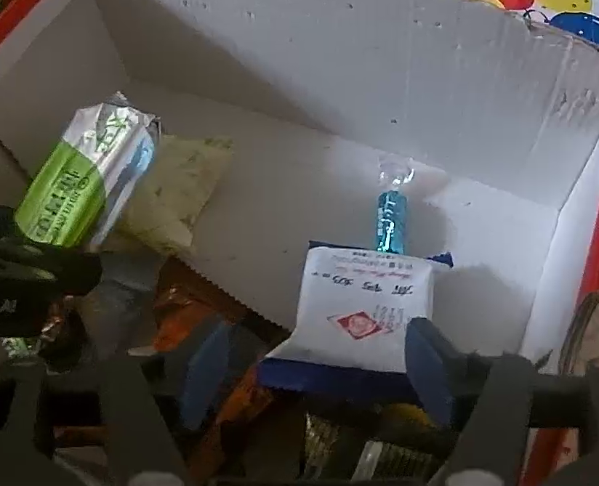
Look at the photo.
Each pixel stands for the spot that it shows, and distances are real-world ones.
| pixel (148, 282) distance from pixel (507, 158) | 17.3cm |
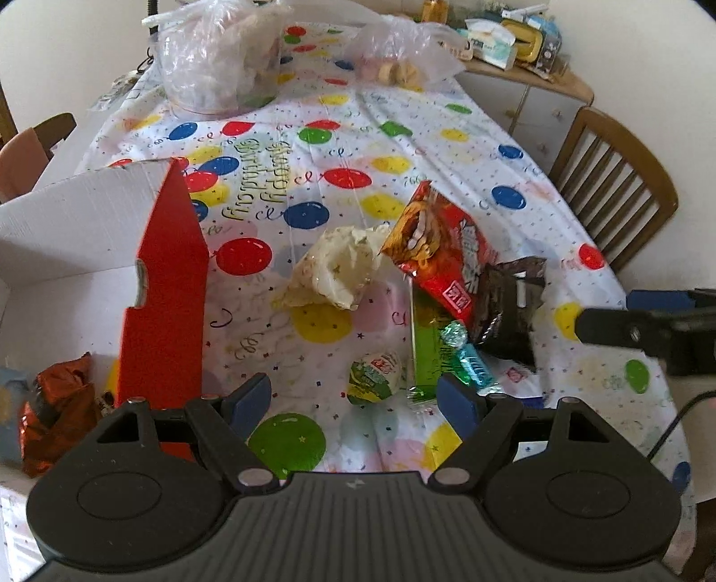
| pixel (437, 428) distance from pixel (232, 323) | 17.0cm |
